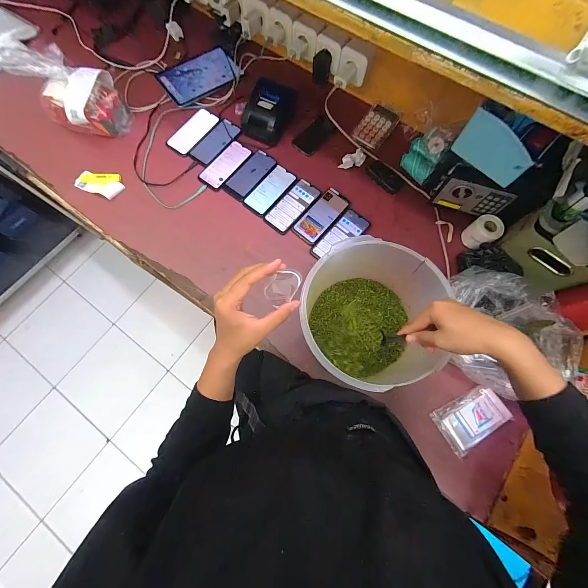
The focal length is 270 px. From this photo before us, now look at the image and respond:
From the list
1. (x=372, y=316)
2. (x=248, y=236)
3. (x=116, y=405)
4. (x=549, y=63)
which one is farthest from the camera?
(x=116, y=405)

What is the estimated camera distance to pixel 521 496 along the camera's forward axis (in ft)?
1.749

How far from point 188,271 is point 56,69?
0.614 meters

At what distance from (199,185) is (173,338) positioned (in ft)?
3.267

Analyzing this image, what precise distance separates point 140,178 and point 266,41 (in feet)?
1.763

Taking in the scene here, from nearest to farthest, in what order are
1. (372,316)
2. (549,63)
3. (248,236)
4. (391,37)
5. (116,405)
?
(549,63)
(391,37)
(372,316)
(248,236)
(116,405)

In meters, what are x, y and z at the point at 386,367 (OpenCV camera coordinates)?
(0.194, 0.155, 0.575)

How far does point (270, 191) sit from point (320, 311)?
383 millimetres

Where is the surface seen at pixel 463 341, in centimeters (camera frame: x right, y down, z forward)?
(21.1, 5.9, 34.1)

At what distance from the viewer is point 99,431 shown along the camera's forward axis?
1.366 m

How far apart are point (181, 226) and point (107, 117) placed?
384 mm

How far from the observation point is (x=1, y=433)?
1.577 m

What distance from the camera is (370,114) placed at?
2.693 ft

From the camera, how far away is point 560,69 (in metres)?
0.287

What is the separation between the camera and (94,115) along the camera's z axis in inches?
29.61

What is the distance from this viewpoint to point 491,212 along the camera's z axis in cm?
67.7

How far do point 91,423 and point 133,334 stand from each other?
0.471 m

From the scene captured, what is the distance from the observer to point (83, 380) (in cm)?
142.4

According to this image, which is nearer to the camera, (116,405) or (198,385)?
(198,385)

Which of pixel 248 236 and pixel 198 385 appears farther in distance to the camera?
pixel 248 236

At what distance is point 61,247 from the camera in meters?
1.482

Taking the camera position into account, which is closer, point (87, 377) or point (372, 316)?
point (372, 316)

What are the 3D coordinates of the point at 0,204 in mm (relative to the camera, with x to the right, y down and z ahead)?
(-1438, -438, 1340)
